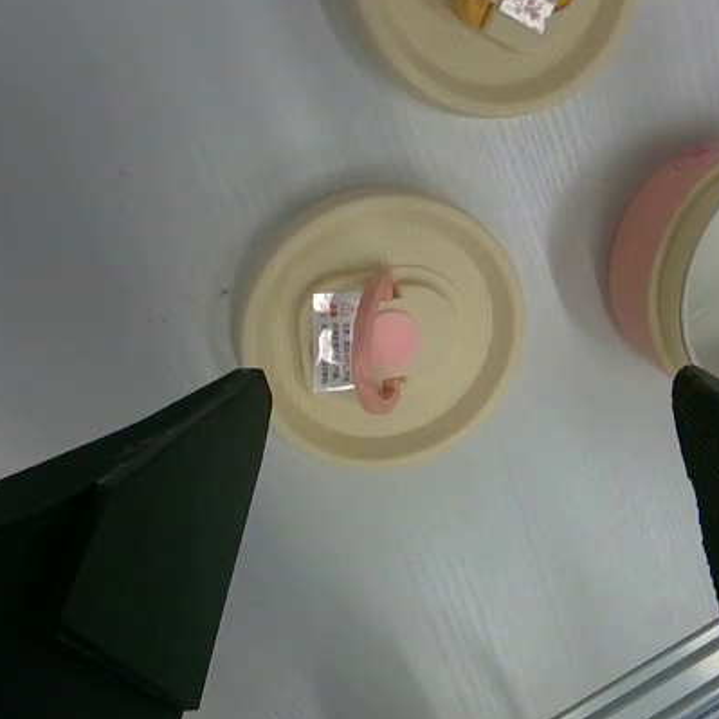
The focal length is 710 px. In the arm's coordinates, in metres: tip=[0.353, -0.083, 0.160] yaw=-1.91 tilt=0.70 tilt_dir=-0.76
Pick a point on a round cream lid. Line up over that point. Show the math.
Round cream lid: pixel (453, 276)
Going straight down, the gripper lands at: (354, 268)
Offset right in the image ≈ 0.042 m
Offset up in the image ≈ -0.007 m
Image right, in the arm's axes = (cos(yaw), sin(yaw)) = (cos(-1.91), sin(-1.91)) = (-0.333, -0.943)
Image up, in the arm's axes = (-sin(yaw), cos(yaw)) = (0.943, -0.333)
Move = offset right × image right + offset up × image up = 0.042 × (-0.333, -0.943) + (-0.007) × (0.943, -0.333) = (-0.021, -0.037) m
New position = tip + move = (0.353, -0.083) + (-0.021, -0.037) = (0.332, -0.120) m
Distance to move = √((-0.021)² + (-0.037)²) = 0.043 m
Already lined up (within 0.02 m)? 0.043 ≥ 0.02, so no
